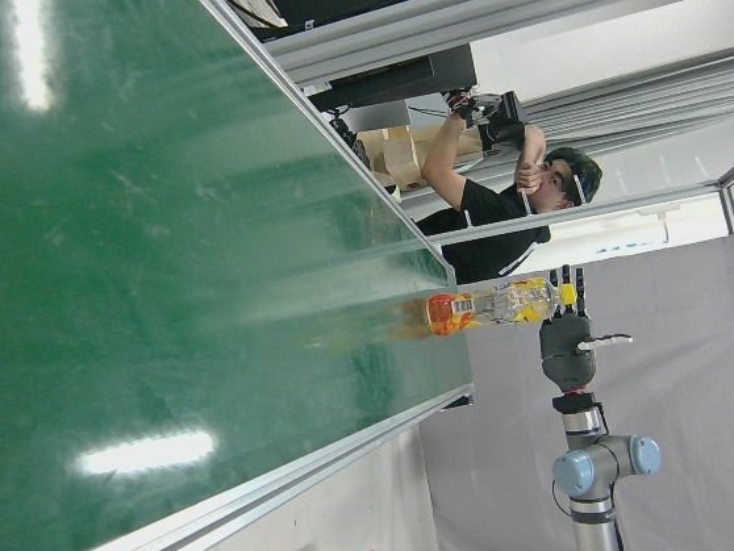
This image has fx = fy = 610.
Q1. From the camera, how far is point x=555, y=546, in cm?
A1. 161 centimeters

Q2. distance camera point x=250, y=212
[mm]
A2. 332 millimeters

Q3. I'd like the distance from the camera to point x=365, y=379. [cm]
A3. 51 centimeters

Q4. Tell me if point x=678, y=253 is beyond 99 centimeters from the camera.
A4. yes

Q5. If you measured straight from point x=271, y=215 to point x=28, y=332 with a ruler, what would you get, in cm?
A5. 21 centimeters

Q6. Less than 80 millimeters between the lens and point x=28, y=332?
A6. no

